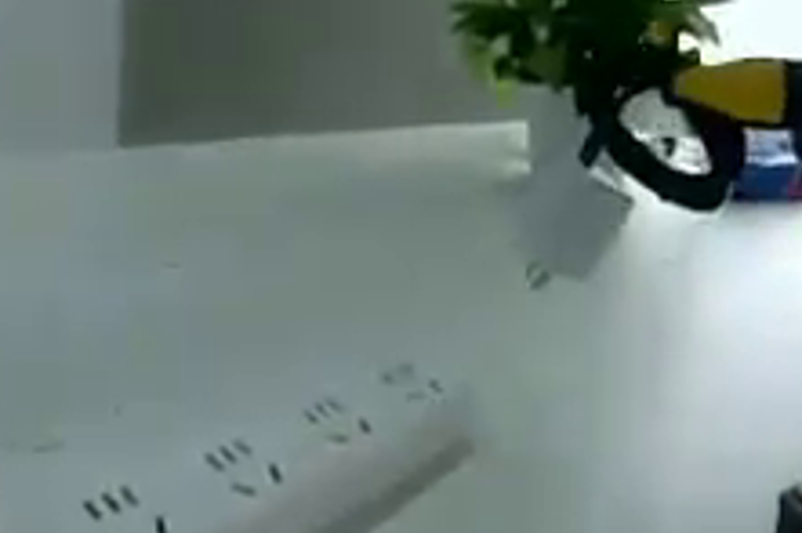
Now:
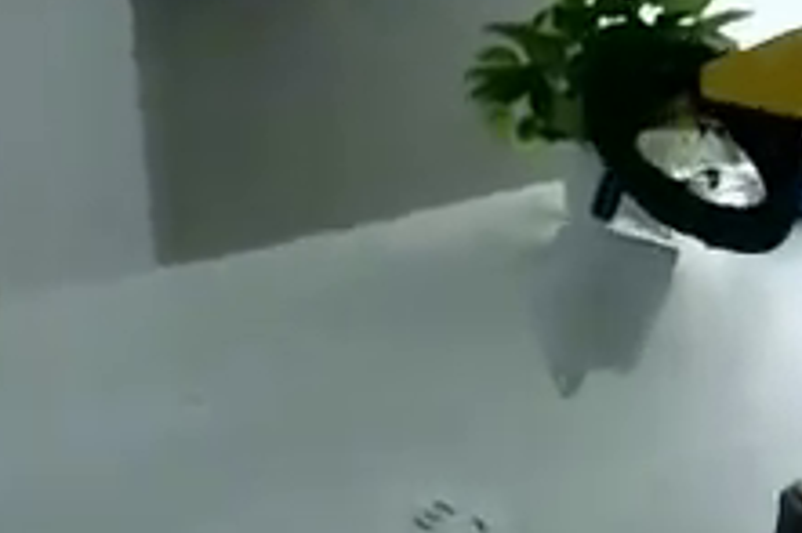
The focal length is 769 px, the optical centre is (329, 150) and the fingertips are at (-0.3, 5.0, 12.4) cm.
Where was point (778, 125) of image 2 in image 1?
[724, 119]
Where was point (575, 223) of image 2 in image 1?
[546, 165]
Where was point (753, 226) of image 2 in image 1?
[699, 191]
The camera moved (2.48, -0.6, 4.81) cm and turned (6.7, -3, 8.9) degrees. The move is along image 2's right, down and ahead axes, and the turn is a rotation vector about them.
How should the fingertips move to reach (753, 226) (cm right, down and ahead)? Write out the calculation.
Same point in image 1: (699, 191)
Lens distortion: too large to triangulate
Depth by eye ≈ 23.5 cm
Right of the camera ≈ 14.5 cm
Down from the camera ≈ 2.6 cm
Offset = (right, down, depth) - fingertips = (14.5, 2.6, 23.5) - (-0.3, 5.0, 12.4) = (14.8, -2.4, 11.1) cm
Between the fingers? no
